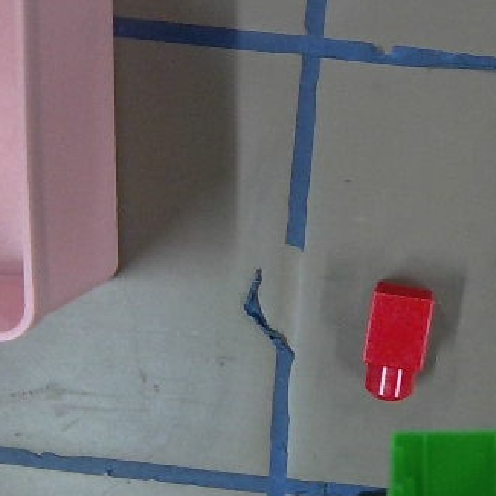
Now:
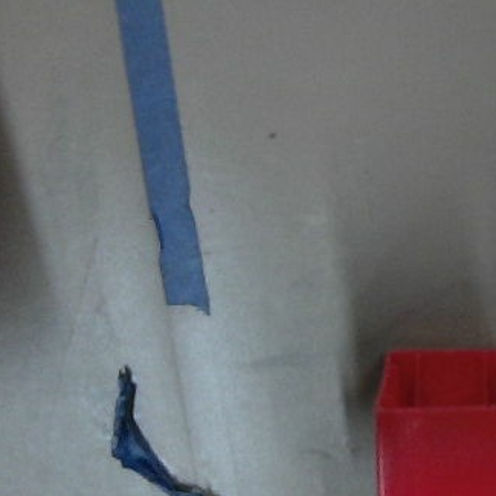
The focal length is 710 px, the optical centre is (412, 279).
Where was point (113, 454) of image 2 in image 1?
[244, 308]
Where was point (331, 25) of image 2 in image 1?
[382, 143]
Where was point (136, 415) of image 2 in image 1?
[258, 292]
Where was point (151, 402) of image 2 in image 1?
[267, 287]
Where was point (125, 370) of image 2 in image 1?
[259, 270]
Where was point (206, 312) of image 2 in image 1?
[302, 250]
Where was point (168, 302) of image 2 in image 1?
[286, 243]
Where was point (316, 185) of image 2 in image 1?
[362, 205]
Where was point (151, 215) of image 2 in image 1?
[289, 204]
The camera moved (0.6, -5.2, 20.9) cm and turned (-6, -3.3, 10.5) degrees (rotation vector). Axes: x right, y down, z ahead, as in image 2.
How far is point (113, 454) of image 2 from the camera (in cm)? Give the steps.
In image 1: (244, 308)
Lens distortion: small
Without the rotation = (244, 308) rotated by (6, 3.3, -10.5) degrees = (288, 260)
Disparity in y = 260 - 454 = -194 px
Pixels from centre = 260 - 279 = -19 px
Depth = (focal length · move down - pixels from centre · move ahead) / disparity = (710 · (-5.2) - (-19) · 20.9) / (-194) = (-3692 - (-397.1)) / (-194) = -3294.9 / (-194) = 17.0 cm
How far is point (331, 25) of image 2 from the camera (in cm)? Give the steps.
In image 1: (382, 143)
Lens distortion: small
Without the rotation = (382, 143) rotated by (6, 3.3, -10.5) degrees = (391, 69)
Disparity in x = 391 - 331 = 60 px
Pixels from centre = 391 - 412 = -21 px
Depth = (focal length · move right - pixels from centre · move ahead) / disparity = (710 · 0.6 - (-21) · 20.9) / 60 = (426 - (-438.9)) / 60 = 864.9 / 60 = 14.4 cm
